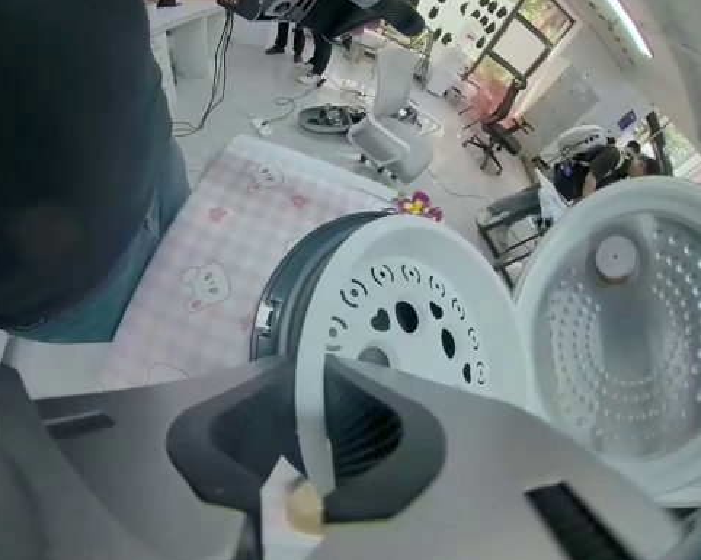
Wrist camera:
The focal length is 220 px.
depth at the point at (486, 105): 242.2cm
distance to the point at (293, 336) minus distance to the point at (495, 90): -213.3cm
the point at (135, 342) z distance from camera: 26.0cm
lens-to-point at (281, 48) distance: 188.4cm
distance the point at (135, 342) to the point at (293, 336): 33.3cm
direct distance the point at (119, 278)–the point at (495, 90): 424.9cm
